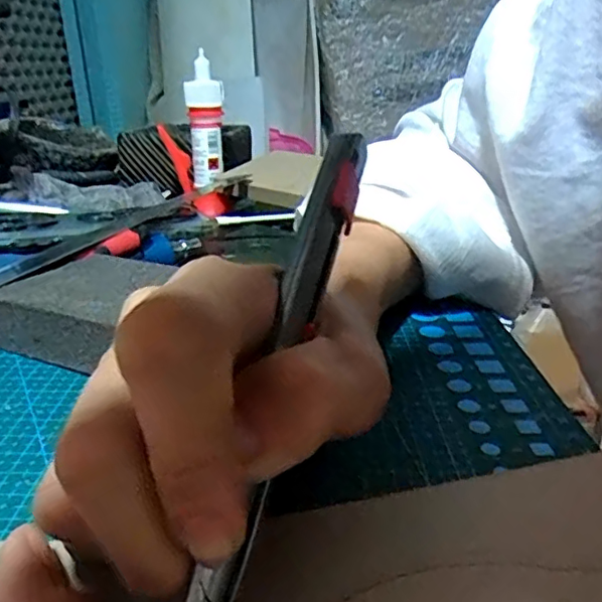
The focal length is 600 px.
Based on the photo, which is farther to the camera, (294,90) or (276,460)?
(294,90)

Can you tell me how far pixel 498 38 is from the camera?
296 millimetres

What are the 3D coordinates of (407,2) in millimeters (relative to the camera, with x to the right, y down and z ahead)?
(246, -692, 1374)

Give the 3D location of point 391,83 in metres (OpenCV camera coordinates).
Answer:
(0.219, -0.531, 1.444)

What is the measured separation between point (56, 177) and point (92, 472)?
462 millimetres

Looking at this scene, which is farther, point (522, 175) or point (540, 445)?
point (522, 175)

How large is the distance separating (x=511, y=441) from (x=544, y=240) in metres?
0.134

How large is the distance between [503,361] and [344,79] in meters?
1.299

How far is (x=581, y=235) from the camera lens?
0.956 ft

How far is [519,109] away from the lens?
277 mm

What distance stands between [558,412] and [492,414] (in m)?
0.024

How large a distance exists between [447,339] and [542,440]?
8.1 centimetres

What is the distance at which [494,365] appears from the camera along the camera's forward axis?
0.827 ft

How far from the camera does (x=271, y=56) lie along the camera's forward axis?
1.556 meters

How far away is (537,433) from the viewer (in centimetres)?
20.7

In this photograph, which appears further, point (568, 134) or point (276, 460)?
point (568, 134)

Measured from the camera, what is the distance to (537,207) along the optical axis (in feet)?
0.951

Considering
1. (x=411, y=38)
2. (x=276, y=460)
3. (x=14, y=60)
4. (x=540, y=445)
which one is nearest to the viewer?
(x=276, y=460)

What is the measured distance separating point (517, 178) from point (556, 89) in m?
0.043

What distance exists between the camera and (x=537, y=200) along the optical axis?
288 millimetres

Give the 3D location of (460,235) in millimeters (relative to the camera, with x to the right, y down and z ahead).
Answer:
(74, -30, 275)

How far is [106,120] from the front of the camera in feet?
4.912

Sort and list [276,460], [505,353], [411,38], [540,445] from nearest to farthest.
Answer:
[276,460]
[540,445]
[505,353]
[411,38]
